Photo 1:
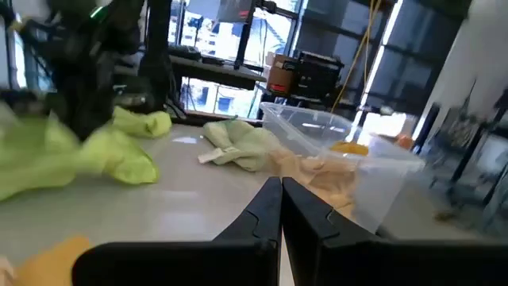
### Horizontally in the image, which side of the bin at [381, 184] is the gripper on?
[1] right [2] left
2

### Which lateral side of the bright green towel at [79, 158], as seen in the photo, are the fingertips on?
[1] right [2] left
1

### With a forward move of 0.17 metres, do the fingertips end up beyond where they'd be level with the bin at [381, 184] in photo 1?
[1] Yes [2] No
2

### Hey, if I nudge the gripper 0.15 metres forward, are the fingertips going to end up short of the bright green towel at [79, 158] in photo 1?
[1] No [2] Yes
2

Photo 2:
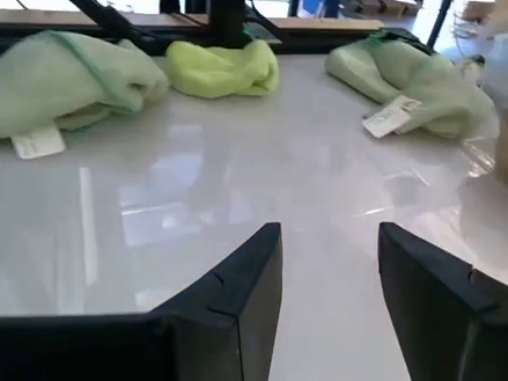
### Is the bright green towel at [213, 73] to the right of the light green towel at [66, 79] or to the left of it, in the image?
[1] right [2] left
1

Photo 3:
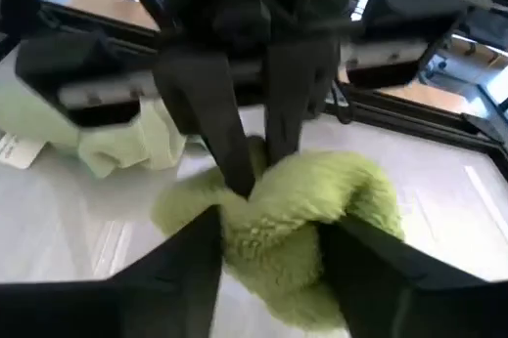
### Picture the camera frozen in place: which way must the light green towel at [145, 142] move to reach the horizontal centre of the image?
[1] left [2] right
2

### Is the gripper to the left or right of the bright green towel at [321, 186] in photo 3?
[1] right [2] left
2

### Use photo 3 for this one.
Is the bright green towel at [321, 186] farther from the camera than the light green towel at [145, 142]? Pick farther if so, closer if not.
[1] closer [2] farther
1

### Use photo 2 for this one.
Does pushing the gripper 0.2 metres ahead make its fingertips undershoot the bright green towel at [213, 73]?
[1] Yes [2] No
1

